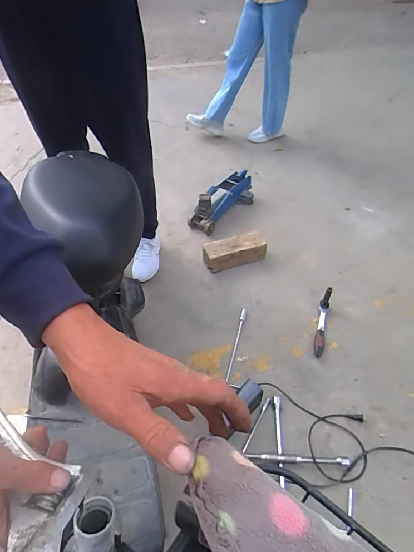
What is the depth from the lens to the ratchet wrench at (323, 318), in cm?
116.2
